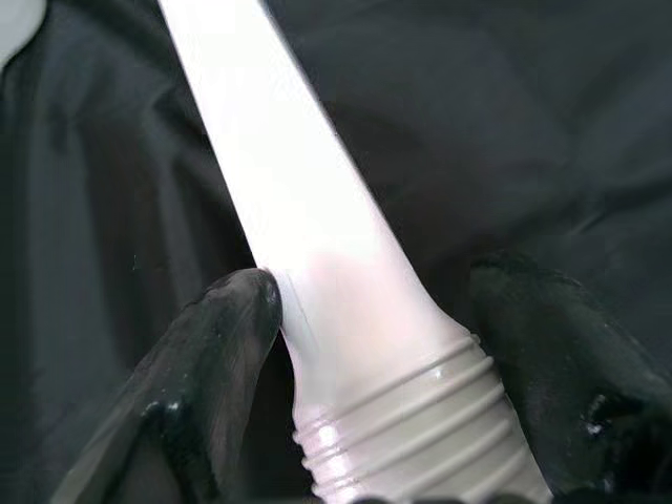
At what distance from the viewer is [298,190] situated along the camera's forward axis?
107mm

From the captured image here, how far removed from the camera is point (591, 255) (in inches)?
4.47

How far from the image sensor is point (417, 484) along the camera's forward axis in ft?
0.242

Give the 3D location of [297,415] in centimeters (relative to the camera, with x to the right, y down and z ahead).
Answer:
(-0.8, 3.5, 8.9)

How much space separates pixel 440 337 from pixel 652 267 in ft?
0.226

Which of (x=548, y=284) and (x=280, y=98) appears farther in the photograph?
(x=280, y=98)

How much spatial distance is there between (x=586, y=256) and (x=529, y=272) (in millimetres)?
42

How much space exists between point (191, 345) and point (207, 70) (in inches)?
4.05

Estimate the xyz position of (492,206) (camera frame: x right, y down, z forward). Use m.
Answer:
(0.045, -0.012, 0.123)

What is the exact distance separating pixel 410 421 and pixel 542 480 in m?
0.024

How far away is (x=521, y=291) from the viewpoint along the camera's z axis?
80 mm

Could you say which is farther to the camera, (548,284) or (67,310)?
(67,310)

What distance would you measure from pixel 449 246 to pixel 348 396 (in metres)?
0.055

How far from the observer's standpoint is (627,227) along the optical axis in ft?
0.377

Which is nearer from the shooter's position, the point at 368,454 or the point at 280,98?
the point at 368,454

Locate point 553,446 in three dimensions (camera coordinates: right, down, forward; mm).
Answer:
(36, 33, 70)

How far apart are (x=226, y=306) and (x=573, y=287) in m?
0.064

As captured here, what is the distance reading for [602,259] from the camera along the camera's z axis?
113 mm

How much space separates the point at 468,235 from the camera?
0.121 m

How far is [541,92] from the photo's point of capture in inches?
5.26

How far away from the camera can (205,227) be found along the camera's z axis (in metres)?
0.132
